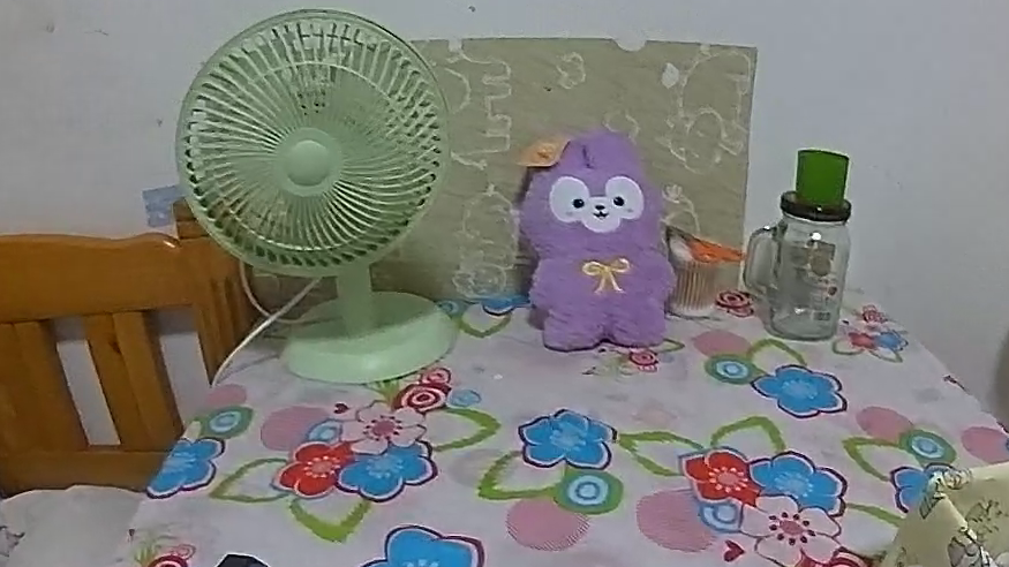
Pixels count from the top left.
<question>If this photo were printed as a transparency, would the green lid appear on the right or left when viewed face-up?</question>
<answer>right</answer>
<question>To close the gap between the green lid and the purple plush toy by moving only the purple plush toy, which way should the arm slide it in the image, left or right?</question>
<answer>right</answer>
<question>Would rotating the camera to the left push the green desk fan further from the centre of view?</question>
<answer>no</answer>
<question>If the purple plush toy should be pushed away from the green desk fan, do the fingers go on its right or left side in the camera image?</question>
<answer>left</answer>
